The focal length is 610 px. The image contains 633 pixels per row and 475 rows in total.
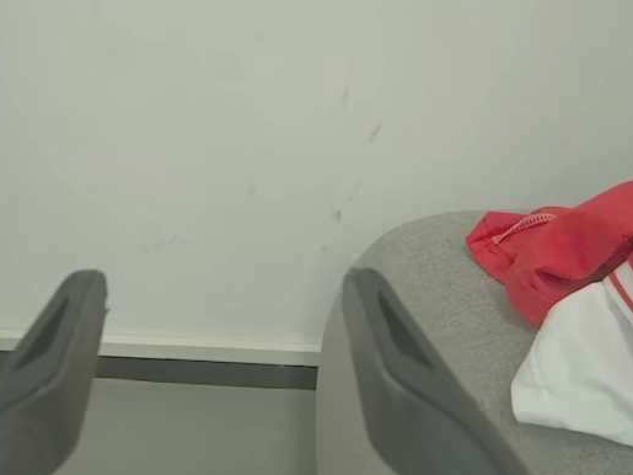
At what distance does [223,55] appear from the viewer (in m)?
0.569

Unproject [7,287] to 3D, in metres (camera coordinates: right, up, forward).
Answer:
(-0.377, -0.060, 0.682)

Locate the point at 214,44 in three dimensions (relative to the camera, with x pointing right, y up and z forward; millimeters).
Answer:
(-98, 182, 564)

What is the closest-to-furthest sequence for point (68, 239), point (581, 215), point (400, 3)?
point (581, 215)
point (400, 3)
point (68, 239)

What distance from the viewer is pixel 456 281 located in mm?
406

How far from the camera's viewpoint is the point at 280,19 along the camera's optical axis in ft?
1.824

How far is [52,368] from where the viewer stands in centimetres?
8.3

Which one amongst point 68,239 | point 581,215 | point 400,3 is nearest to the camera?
point 581,215

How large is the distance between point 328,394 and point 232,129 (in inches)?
10.94

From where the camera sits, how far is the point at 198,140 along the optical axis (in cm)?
60.7

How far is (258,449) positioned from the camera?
68.0 centimetres

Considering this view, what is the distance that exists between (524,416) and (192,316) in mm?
488

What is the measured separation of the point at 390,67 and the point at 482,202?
0.569 feet

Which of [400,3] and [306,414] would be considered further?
[306,414]

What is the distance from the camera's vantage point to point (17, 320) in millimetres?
706

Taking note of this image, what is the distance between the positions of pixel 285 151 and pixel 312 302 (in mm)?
185

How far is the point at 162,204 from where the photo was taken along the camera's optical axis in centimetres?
63.8

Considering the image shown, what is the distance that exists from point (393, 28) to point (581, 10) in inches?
6.44

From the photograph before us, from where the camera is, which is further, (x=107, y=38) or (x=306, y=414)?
(x=306, y=414)

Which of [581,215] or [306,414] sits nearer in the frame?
[581,215]

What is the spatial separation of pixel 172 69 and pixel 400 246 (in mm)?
285

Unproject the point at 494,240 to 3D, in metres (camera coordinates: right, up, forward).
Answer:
(0.118, -0.003, 0.419)

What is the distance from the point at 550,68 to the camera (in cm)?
58.3
